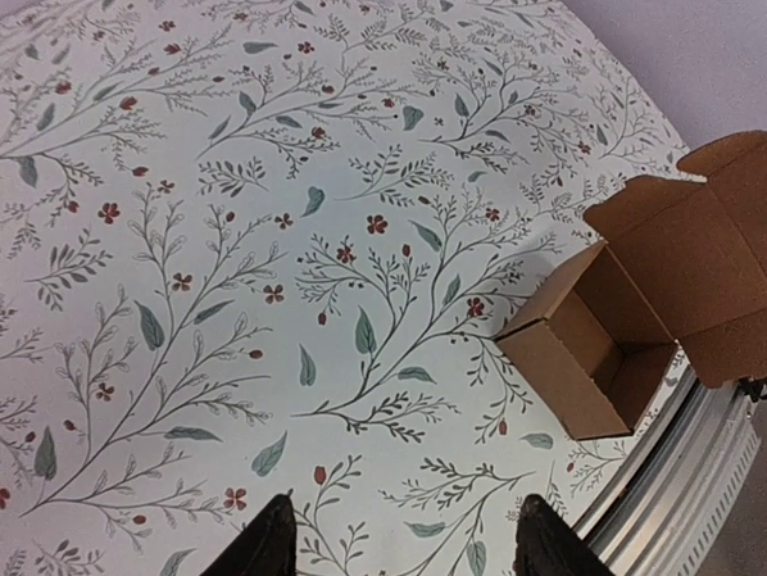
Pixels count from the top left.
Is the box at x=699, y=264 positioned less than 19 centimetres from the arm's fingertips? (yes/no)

No.

